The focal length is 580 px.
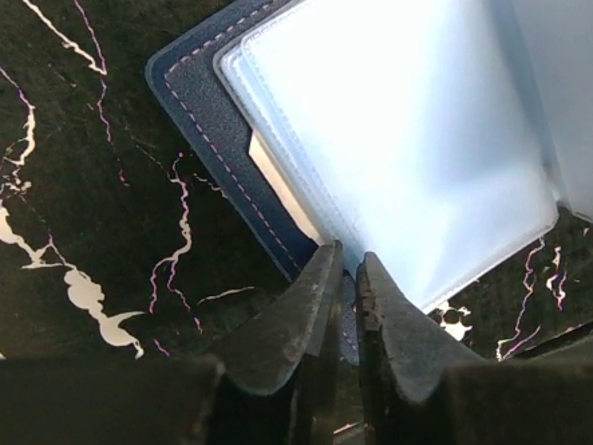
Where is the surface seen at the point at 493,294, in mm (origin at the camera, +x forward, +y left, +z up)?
(193, -67, -24)

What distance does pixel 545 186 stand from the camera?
16.0 centimetres

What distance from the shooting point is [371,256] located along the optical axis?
0.448 ft

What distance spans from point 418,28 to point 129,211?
0.283ft

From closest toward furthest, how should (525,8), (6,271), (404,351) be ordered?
(404,351) < (525,8) < (6,271)

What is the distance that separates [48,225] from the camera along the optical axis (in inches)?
6.02

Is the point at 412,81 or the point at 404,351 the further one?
the point at 412,81

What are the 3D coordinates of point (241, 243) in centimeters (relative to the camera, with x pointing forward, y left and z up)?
(16.6, 1.5, -0.6)

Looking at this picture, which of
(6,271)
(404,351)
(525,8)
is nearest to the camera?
(404,351)

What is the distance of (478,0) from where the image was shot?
131mm

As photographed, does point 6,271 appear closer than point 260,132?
No

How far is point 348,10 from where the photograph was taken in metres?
0.126

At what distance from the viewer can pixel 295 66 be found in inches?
4.97

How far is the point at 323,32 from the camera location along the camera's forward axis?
0.126m

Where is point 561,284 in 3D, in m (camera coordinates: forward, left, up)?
(0.197, -0.094, -0.022)

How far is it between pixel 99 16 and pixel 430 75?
7.7 cm

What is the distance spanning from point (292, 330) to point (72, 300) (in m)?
0.094

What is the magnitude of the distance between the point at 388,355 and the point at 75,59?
0.328 feet

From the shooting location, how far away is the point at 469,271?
168mm

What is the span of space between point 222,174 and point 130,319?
6.1cm

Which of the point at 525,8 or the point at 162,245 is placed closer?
the point at 525,8

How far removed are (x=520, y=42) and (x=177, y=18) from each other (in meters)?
0.082

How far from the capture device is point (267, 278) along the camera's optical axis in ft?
0.567
